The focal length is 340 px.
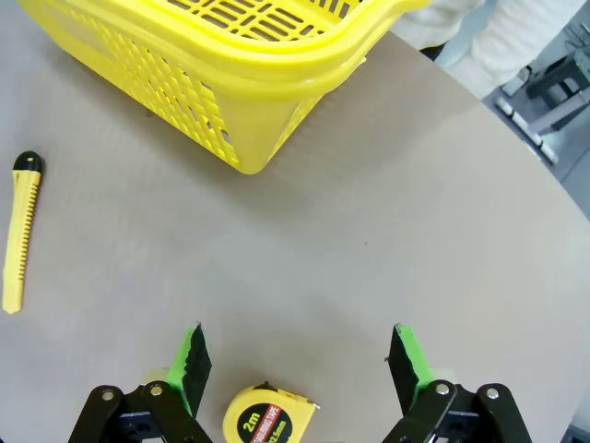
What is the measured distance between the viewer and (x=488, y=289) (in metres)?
0.245

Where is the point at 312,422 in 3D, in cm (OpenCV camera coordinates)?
(1.9, 14.7, 23.2)

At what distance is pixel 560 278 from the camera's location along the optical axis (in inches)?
9.61

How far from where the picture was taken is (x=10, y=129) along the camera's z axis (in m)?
0.282

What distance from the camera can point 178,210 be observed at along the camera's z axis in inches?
10.33

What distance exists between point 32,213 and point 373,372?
1.125 ft

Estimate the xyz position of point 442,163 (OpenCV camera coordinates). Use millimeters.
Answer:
(132, -59, 263)

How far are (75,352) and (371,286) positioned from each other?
0.260 metres

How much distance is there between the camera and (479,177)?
26.1 cm

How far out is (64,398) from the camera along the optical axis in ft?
0.765

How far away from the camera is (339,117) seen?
27.1 centimetres

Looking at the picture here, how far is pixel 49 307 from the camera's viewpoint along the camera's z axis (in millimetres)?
248

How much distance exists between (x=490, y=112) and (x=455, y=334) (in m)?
0.213

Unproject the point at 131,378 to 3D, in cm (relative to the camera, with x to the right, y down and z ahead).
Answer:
(-13.0, 12.0, 23.8)

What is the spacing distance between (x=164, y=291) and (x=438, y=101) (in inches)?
11.44

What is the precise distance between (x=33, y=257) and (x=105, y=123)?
148 millimetres

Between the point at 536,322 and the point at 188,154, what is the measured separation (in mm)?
343

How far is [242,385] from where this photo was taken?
23.8 cm
